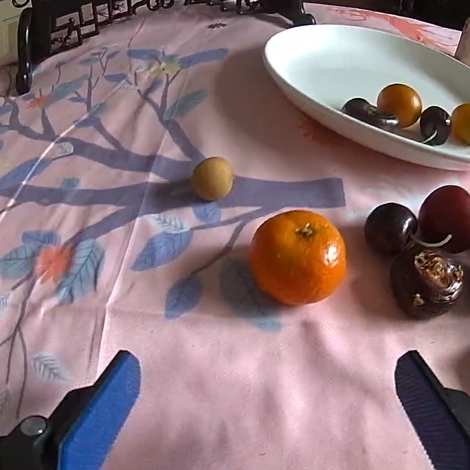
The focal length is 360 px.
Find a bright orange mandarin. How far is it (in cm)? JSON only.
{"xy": [296, 253], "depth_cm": 15.5}
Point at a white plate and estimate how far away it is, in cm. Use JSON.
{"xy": [325, 64], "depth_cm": 32.5}
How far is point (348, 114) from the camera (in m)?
0.23
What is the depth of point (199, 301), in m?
0.17
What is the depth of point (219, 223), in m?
0.20
